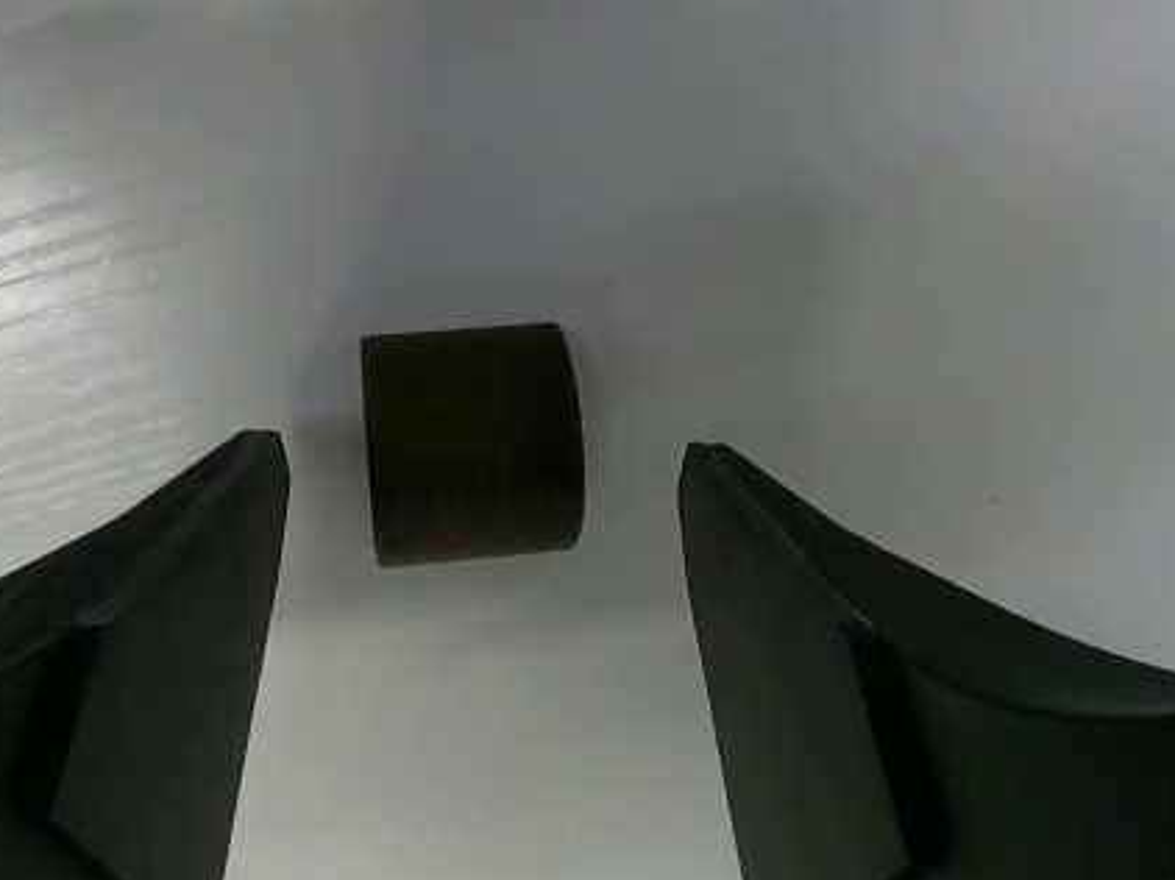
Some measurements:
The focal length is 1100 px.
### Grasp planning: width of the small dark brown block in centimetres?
2.9

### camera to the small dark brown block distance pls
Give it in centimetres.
15.3

